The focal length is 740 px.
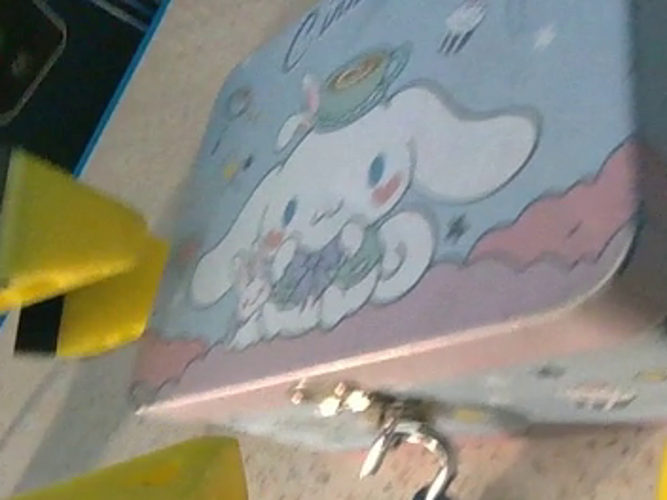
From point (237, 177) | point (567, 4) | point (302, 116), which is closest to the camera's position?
point (567, 4)

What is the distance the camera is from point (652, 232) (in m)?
0.111

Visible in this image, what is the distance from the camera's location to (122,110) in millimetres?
726

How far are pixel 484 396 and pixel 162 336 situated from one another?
4.20 inches

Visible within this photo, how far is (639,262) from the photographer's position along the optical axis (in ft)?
0.362

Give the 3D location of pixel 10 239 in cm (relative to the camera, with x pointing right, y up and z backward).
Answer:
(-8.0, 0.3, -19.9)

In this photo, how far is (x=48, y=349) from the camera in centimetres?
29.2

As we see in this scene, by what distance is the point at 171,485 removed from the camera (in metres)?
0.082

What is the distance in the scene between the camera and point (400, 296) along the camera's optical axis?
0.480ft

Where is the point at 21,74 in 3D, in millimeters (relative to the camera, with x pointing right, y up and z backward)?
(-112, 64, -282)

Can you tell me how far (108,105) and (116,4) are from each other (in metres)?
0.109

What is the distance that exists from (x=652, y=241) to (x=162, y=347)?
0.155 m

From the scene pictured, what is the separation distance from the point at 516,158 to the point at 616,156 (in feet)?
0.073

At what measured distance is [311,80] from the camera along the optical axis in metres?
0.218

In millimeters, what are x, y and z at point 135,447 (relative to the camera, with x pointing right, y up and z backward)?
(-98, -99, -396)

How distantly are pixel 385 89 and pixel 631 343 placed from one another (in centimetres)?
9.0

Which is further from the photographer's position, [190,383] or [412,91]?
[190,383]

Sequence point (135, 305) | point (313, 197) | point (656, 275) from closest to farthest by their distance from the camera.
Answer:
point (656, 275) < point (313, 197) < point (135, 305)

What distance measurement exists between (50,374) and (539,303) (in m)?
0.503

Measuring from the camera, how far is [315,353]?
0.162 meters

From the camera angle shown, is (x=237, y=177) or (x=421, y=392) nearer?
(x=421, y=392)

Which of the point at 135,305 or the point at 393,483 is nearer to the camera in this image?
the point at 393,483

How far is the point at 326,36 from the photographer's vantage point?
221 millimetres
